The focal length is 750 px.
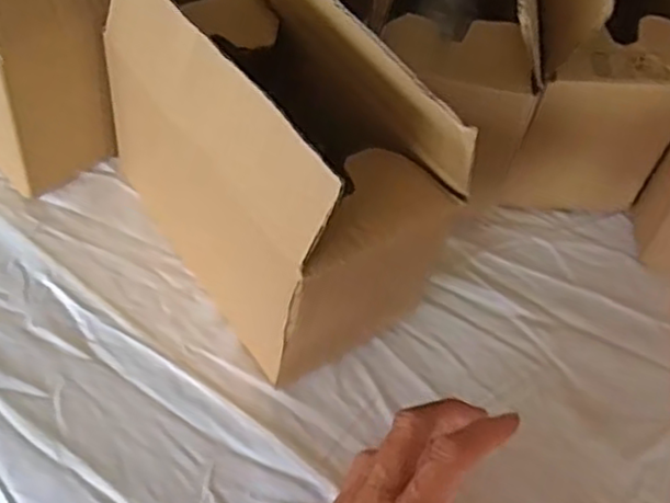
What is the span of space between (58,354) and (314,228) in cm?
19.0

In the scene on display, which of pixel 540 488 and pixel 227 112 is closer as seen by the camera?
pixel 227 112

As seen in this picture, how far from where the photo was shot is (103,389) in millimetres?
403

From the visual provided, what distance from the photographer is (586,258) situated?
50.2cm

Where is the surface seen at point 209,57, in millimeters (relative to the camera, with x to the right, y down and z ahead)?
(-55, -85, 323)

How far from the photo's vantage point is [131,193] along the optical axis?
47.1cm

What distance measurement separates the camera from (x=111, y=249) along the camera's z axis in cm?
44.6

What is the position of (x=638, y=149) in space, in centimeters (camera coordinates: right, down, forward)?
(18.6, -6.3, 47.0)

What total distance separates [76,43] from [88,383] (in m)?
0.183

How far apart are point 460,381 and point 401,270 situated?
0.093 metres

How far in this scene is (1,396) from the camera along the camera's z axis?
0.395m

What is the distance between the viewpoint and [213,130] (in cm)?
33.7

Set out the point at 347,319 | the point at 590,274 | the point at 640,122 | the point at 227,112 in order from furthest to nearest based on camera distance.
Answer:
the point at 590,274 > the point at 640,122 > the point at 347,319 > the point at 227,112

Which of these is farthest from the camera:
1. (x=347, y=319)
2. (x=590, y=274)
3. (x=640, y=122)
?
(x=590, y=274)

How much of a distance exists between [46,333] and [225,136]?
169mm

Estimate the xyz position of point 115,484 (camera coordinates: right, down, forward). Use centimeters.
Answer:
(-11.0, 11.6, 38.1)

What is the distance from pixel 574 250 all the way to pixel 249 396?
0.236m

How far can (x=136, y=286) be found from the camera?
1.426 ft

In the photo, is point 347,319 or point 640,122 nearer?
point 347,319

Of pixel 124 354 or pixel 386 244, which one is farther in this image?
pixel 124 354

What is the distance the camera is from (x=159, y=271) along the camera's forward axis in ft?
1.450

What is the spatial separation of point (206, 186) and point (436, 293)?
0.547 feet

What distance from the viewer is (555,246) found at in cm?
50.2
